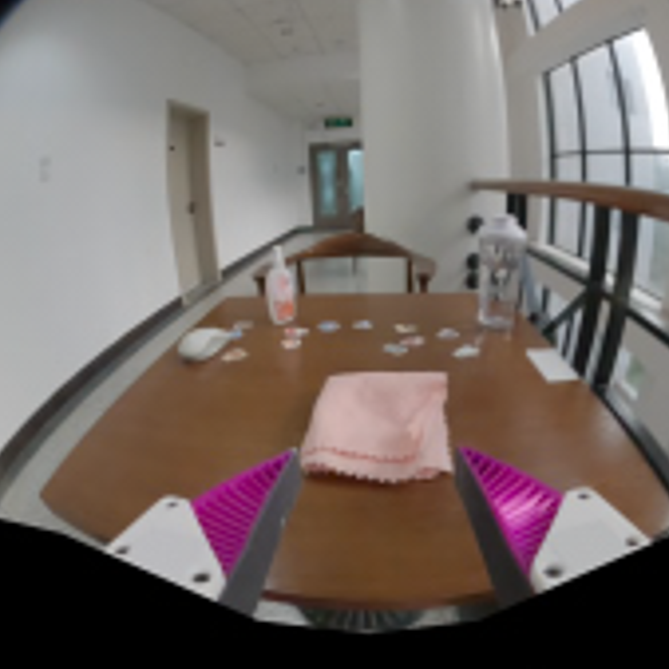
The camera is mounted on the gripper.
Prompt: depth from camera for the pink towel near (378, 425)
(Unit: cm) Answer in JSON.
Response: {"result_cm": 36.9}

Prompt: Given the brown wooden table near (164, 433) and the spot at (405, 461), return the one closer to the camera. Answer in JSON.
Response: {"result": "spot at (405, 461)"}

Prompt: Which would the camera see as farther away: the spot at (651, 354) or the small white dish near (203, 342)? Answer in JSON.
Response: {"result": "spot at (651, 354)"}

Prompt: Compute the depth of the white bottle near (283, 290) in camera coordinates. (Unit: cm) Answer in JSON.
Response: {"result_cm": 65.9}

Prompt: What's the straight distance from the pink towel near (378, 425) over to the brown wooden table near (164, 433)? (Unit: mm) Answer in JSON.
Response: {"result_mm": 263}

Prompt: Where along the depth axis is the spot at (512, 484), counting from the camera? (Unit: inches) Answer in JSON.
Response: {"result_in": 4.2}

